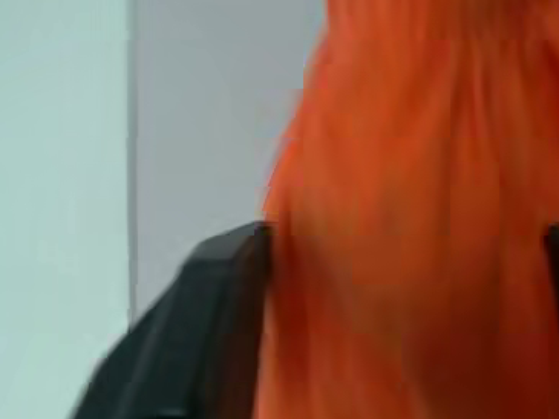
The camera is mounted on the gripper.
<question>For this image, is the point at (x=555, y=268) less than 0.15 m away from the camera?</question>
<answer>Yep</answer>
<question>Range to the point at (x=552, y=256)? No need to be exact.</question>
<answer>0.08 m</answer>
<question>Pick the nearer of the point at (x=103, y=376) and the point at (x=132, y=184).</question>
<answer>The point at (x=103, y=376)</answer>
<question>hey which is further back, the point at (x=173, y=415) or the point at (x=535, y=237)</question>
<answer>The point at (x=535, y=237)</answer>
